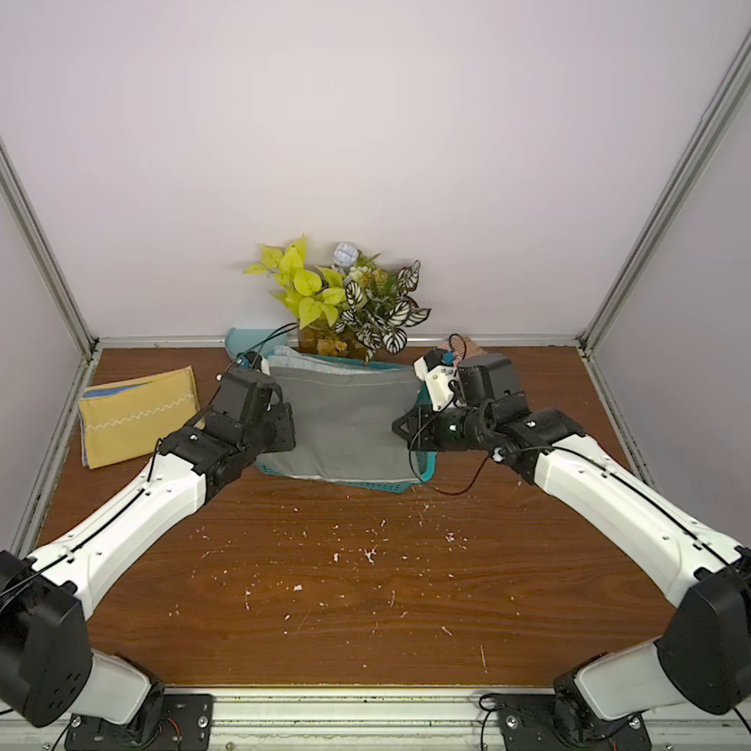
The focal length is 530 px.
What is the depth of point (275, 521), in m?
0.953
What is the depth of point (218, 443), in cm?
61.5
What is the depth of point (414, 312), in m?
0.979
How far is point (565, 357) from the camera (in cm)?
121.8
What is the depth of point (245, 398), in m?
0.625
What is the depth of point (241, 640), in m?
0.829
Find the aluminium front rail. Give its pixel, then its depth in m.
(457, 722), 0.764 m
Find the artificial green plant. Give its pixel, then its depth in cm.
(355, 306), 94.2 cm
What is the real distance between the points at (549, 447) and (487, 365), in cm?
12.1
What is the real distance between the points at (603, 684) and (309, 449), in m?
0.474
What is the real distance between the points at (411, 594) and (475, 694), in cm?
16.4
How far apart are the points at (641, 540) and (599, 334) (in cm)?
86.3
